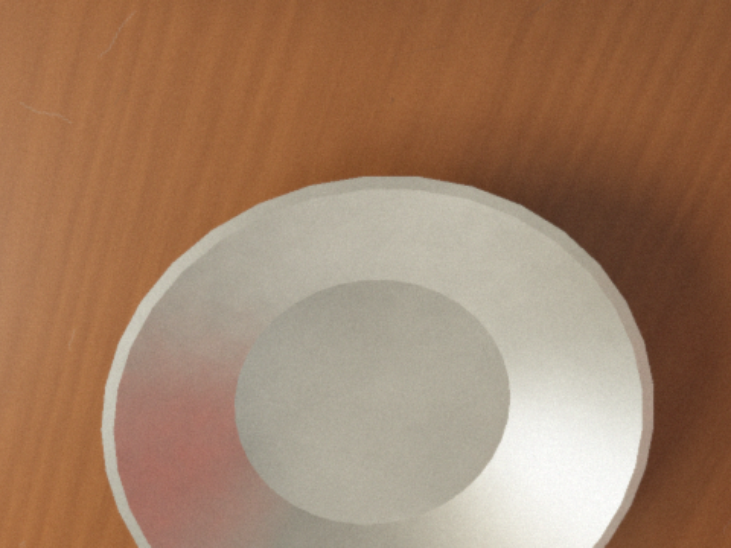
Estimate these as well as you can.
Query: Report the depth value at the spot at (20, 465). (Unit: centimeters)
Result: 19.2 cm
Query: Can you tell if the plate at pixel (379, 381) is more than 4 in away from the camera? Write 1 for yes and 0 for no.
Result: 1
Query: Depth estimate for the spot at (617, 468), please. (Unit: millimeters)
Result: 183 mm
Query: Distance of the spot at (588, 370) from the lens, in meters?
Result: 0.179 m
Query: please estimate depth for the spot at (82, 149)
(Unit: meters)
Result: 0.165 m
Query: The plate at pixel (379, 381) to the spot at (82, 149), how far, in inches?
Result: 4.0 in
